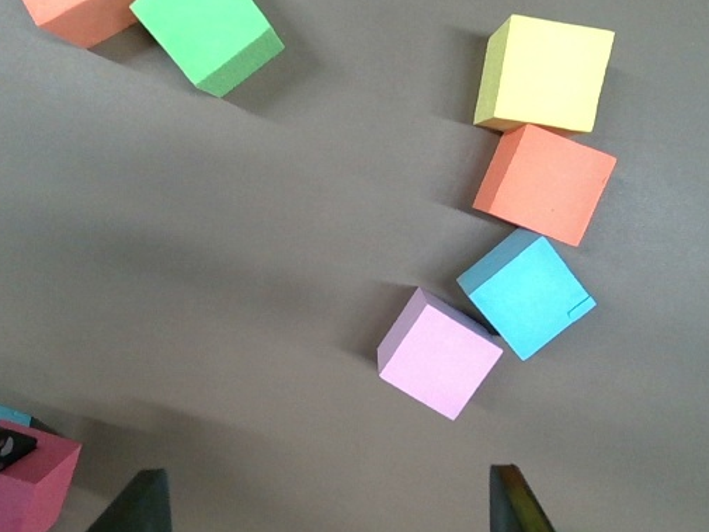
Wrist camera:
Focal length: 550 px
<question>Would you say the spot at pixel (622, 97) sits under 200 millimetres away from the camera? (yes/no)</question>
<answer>no</answer>
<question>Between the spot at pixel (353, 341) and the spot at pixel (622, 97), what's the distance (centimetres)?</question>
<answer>~26.6 centimetres</answer>
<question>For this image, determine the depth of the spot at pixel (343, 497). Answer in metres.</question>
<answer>Maybe 0.439 metres.</answer>
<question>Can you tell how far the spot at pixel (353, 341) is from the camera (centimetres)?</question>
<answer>I'd say 41.9 centimetres.</answer>
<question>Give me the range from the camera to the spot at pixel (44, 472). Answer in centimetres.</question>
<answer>It's 36.8 centimetres away.</answer>
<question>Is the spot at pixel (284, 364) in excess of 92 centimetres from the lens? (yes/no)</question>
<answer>no</answer>
